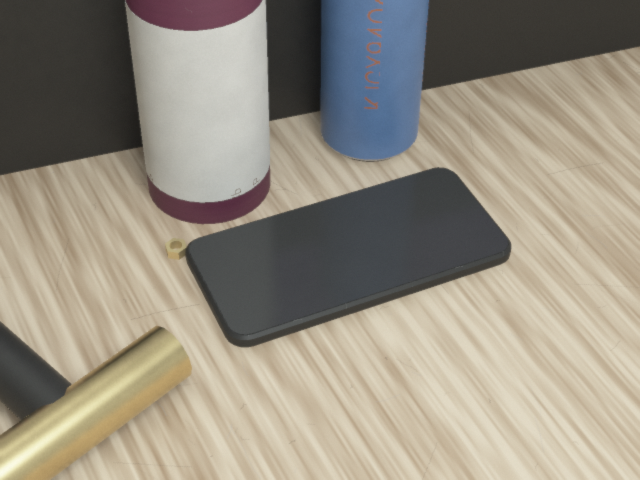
Check the length of the phone. Use a full sentence.
Answer: The real-world length of the phone comes to approximately 14.8 centimetres.
